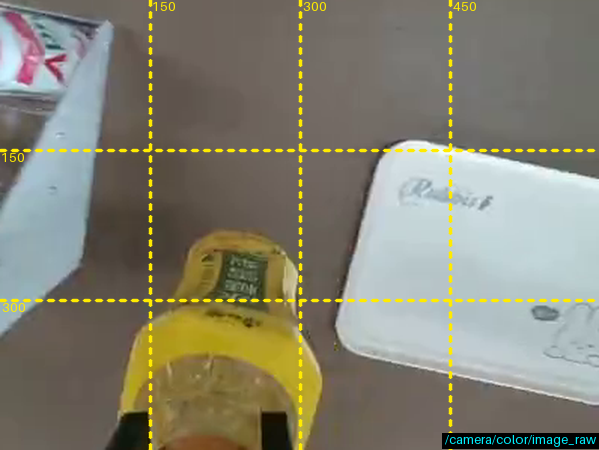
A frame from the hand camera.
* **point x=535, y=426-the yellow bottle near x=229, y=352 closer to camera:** yellow bottle near x=229, y=352
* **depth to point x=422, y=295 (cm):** 59.6
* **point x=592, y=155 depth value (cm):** 57.5
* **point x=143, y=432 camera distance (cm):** 13.6
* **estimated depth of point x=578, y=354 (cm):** 61.7
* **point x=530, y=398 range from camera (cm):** 62.7
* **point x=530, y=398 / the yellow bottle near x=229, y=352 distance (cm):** 54.2
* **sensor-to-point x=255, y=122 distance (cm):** 55.4
